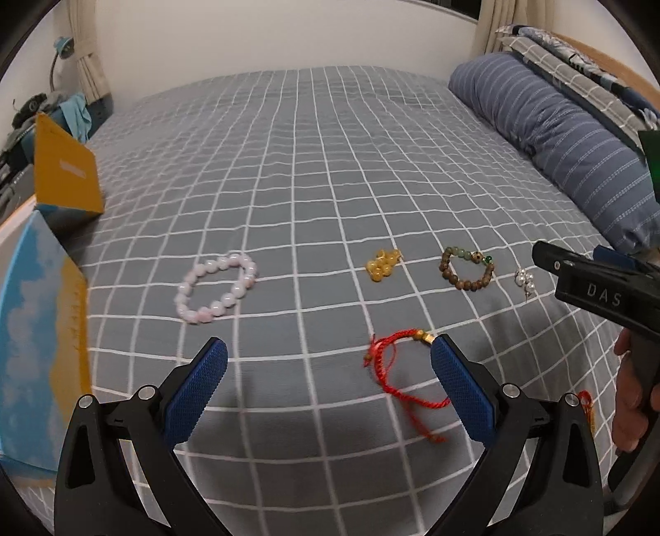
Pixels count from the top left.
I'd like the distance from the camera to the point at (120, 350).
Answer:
It's 15.5 cm away.
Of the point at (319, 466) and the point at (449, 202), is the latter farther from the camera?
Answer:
yes
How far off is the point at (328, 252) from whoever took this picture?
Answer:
Approximately 23.3 cm.
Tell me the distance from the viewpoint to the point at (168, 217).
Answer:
It's about 26.9 cm away.
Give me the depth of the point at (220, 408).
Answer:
14.2 cm from the camera.
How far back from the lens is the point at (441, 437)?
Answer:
It's 13.0 cm away.
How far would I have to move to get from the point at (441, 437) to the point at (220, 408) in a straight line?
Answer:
Straight line: 15.0 cm.
